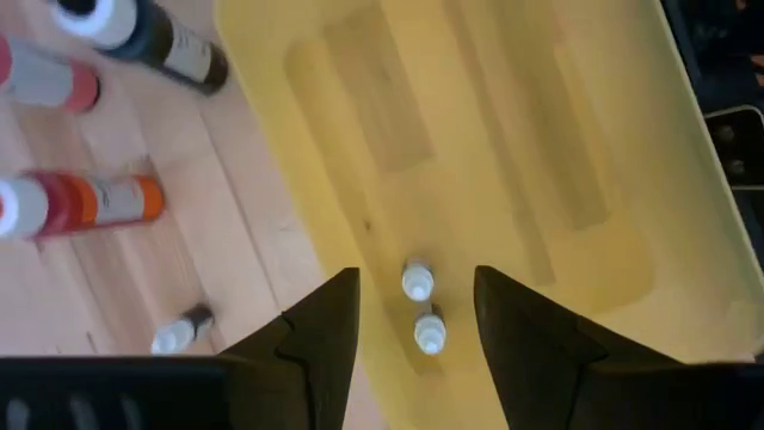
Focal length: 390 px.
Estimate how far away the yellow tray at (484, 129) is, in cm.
23.8
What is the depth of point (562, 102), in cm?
23.4
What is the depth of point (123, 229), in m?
0.26
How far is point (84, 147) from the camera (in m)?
0.26
